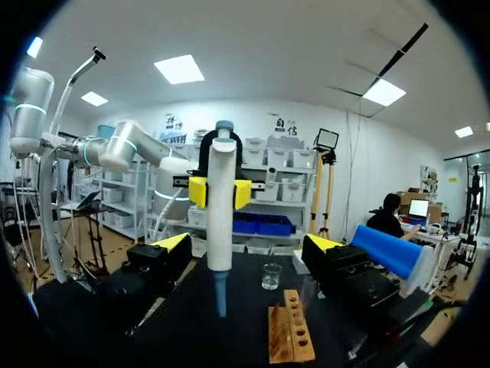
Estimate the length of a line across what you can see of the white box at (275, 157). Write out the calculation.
Physical span ≈ 25.1 cm
Opposite edges: (267, 156), (287, 160)
Apparent span = sqrt((287 - 267)^2 + (160 - 156)^2) = 20 px
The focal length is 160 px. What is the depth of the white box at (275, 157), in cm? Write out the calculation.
Distance from the camera = focal length * physical span / apparent span = 160 * 25.1 / 20 = 200.8 cm
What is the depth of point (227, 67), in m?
1.784
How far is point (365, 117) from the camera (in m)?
2.401
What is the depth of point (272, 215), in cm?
242.4
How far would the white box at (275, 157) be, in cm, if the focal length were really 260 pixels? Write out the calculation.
Distance from the camera = focal length * physical span / apparent span = 260 * 25.1 / 20 = 326.3 cm
